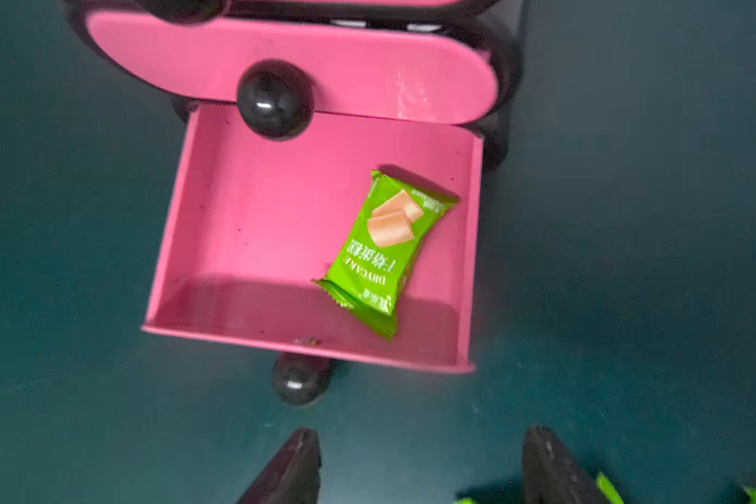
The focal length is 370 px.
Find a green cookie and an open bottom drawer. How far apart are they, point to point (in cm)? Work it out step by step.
Green cookie: pixel (385, 250), depth ≈ 21.2 cm
Open bottom drawer: pixel (247, 220), depth ≈ 24.1 cm
Gap in the image plane ≈ 9.4 cm
Depth gap = 24.1 − 21.2 = 2.9 cm
Distance = √(gap in the image plane² + depth gap²) = √(9.4² + 2.9²) = 9.8 cm
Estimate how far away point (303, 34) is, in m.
0.143
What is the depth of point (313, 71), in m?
0.163
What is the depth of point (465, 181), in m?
0.230
